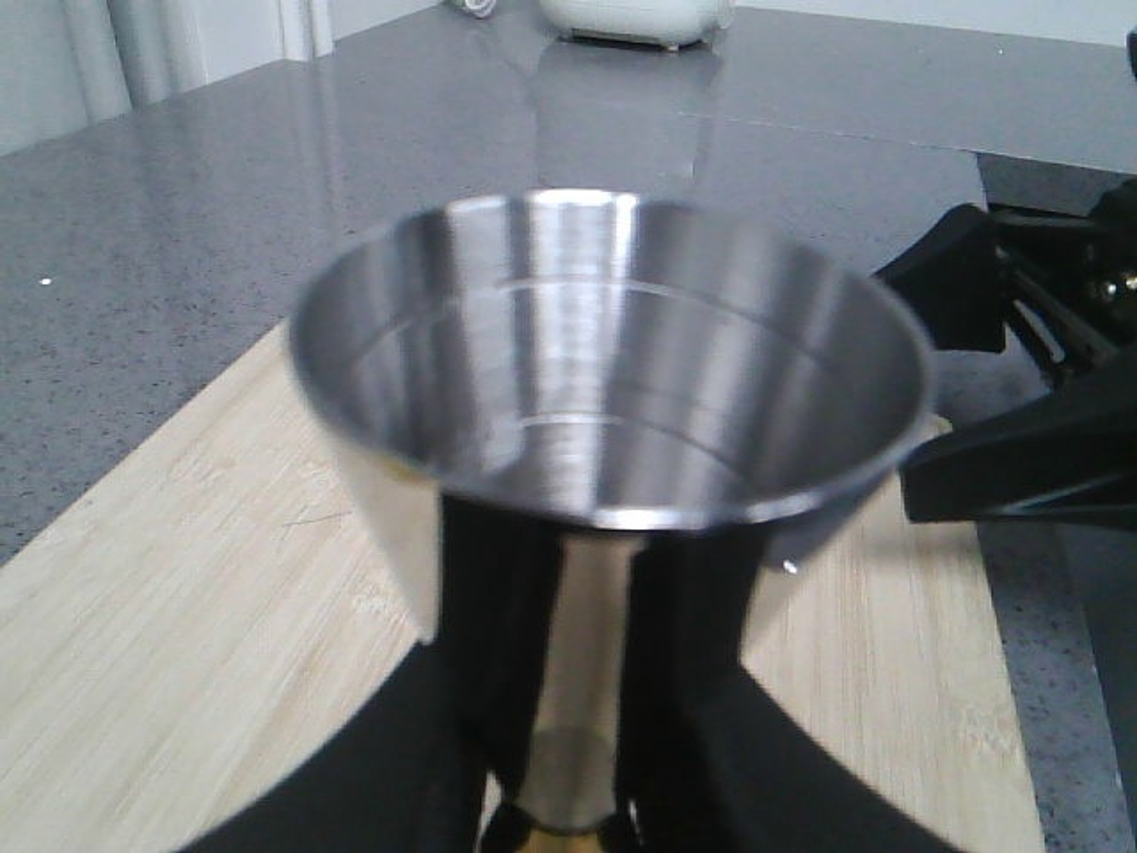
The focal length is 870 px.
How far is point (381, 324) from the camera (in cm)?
8.0
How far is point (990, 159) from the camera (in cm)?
70.3
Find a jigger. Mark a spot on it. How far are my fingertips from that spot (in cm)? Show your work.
Where the fingertips would meet: at (566, 639), depth ~ 11.6 cm
Jigger: at (597, 404), depth ~ 10.7 cm
Ahead = object depth - fingertip depth = 10.7 - 11.6 = -0.9 cm
Right of the fingertips ~ 0.4 cm
Down from the fingertips ~ -3.1 cm
Straight-line distance = sqrt(ahead**2 + right**2 + down**2) = sqrt((-0.9)**2 + 0.4**2 + (-3.1)**2) = 3.3 cm
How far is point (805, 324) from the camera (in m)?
0.093
